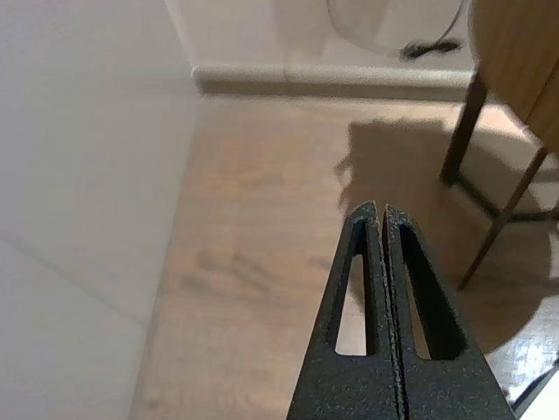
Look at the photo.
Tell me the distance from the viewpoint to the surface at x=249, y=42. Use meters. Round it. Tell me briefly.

In this image, the depth of the surface at x=249, y=42 is roughly 1.05 m.

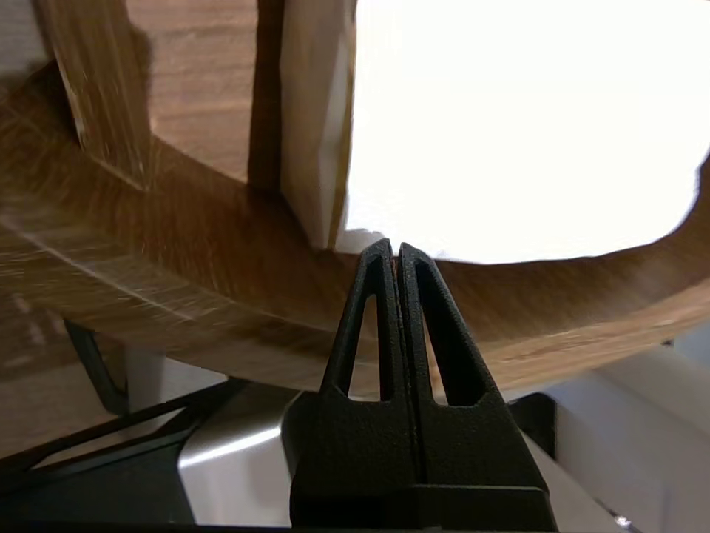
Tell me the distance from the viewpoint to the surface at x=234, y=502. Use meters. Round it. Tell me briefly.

In this image, the depth of the surface at x=234, y=502 is roughly 0.26 m.

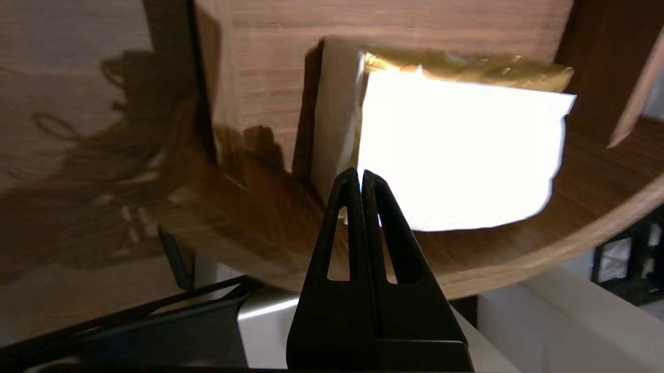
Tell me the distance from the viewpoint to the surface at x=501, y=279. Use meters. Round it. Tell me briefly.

In this image, the depth of the surface at x=501, y=279 is roughly 0.20 m.

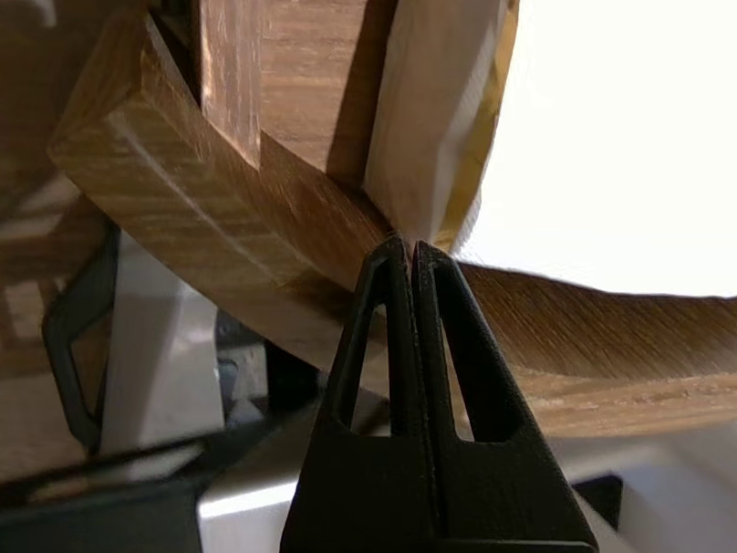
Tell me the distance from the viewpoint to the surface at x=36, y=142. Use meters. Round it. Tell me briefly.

In this image, the depth of the surface at x=36, y=142 is roughly 0.67 m.

